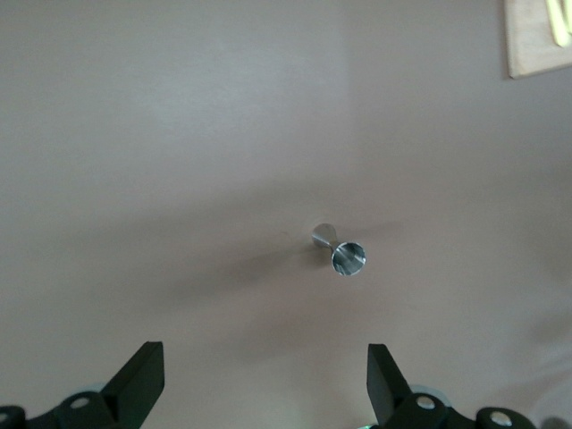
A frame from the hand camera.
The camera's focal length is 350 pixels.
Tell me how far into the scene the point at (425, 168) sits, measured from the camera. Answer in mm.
582 mm
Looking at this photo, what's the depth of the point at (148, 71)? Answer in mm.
463 mm
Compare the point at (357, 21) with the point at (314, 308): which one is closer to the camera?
the point at (357, 21)
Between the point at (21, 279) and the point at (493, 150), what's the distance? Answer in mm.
776 mm
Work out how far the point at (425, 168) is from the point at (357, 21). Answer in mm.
254 mm
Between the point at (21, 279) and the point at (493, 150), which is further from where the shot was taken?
the point at (493, 150)
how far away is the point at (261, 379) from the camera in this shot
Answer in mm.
610 mm
